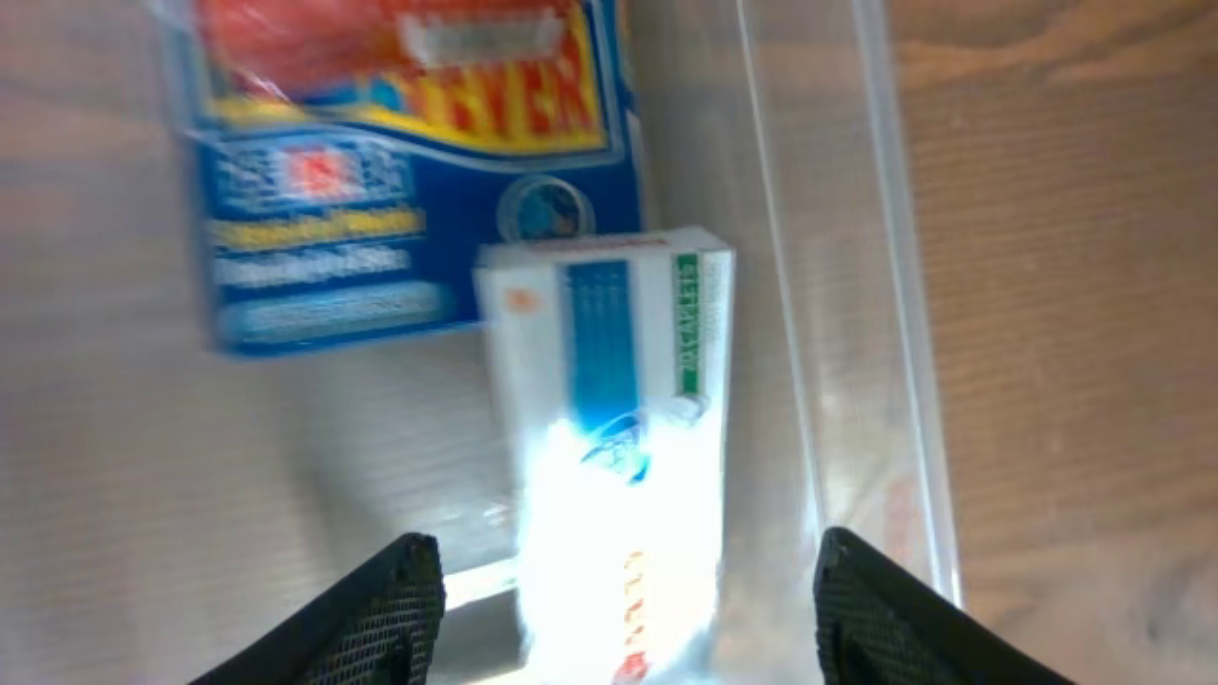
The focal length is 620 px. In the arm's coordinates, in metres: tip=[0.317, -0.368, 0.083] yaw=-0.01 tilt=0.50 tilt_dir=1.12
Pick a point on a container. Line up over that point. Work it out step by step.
Container: at (214, 476)
Where the gripper would land: (567, 498)
Offset right in the picture ≈ -0.089 m
Offset up in the picture ≈ -0.004 m
Picture right, in the arm's axes = (cos(yaw), sin(yaw)) = (cos(-0.01), sin(-0.01)) = (1.000, -0.010)
Picture up, in the arm's axes = (-sin(yaw), cos(yaw)) = (0.010, 1.000)
Move = offset right · picture right + offset up · picture up = -0.089 · (1.000, -0.010) + (-0.004) · (0.010, 1.000) = (-0.089, -0.003) m
New position = tip + move = (0.317, -0.368) + (-0.089, -0.003) = (0.228, -0.371) m
Length of the move = √((-0.089)² + (-0.003)²) = 0.089 m
Lined up already (within 0.02 m)? 0.089 ≥ 0.02, so no
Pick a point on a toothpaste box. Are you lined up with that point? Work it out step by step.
Toothpaste box: at (606, 307)
Where the gripper would land: (567, 498)
Offset right in the picture ≈ 0.006 m
Offset up in the picture ≈ 0.041 m
Picture right, in the arm's axes = (cos(yaw), sin(yaw)) = (cos(-0.01), sin(-0.01)) = (1.000, -0.010)
Picture up, in the arm's axes = (-sin(yaw), cos(yaw)) = (0.010, 1.000)
Move = offset right · picture right + offset up · picture up = 0.006 · (1.000, -0.010) + 0.041 · (0.010, 1.000) = (0.006, 0.041) m
New position = tip + move = (0.317, -0.368) + (0.006, 0.041) = (0.323, -0.327) m
Length of the move = √(0.006² + 0.041²) = 0.041 m
Lined up (within 0.02 m)? 0.041 ≥ 0.02, so no
